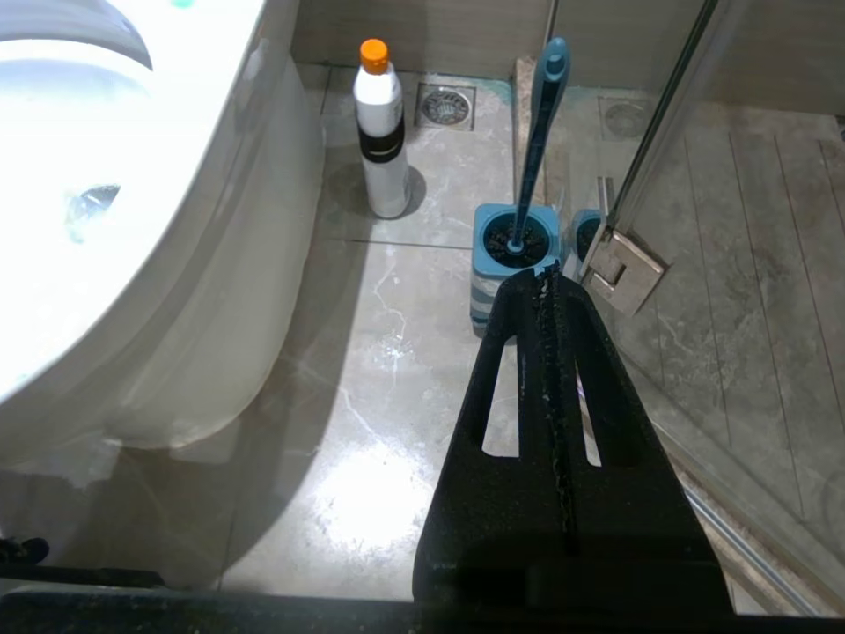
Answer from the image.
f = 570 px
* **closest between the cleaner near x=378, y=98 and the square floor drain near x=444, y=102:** The cleaner.
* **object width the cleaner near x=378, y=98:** 56 mm.
